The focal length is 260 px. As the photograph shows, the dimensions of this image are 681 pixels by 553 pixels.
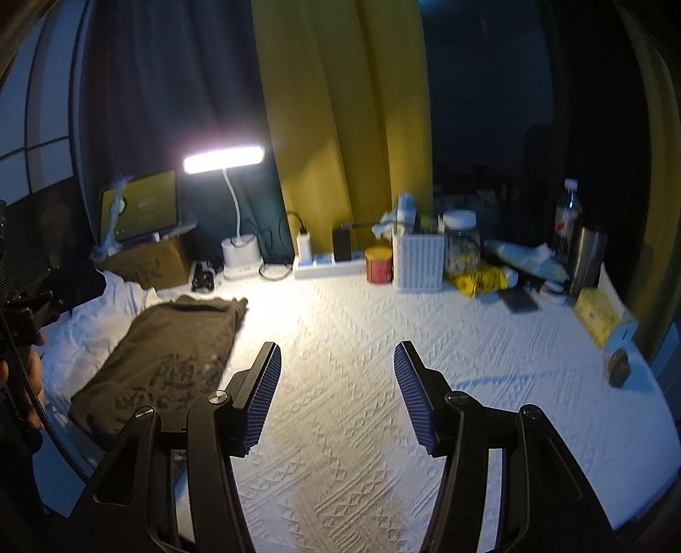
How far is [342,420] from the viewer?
270 mm

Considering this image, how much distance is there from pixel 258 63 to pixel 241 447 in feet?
1.974

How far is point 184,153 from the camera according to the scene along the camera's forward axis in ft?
1.622

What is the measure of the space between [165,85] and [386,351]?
740 mm

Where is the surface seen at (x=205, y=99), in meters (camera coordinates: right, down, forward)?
(-0.275, -0.364, 0.396)

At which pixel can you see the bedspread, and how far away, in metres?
[341,323], 0.433 metres

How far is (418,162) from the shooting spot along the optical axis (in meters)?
0.436

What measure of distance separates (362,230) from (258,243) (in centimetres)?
26.7

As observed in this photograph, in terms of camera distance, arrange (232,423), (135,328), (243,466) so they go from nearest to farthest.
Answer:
(232,423)
(243,466)
(135,328)

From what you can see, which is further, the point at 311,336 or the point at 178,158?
the point at 178,158

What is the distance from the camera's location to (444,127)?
52.4 cm

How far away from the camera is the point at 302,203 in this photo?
561 mm

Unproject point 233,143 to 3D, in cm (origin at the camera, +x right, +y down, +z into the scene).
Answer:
(-22.4, -28.2, 47.4)

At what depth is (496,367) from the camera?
0.298 meters

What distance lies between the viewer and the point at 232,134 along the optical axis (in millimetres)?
462

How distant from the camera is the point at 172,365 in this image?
32.4 centimetres

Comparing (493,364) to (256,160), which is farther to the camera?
(256,160)

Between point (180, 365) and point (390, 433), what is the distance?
1.016ft
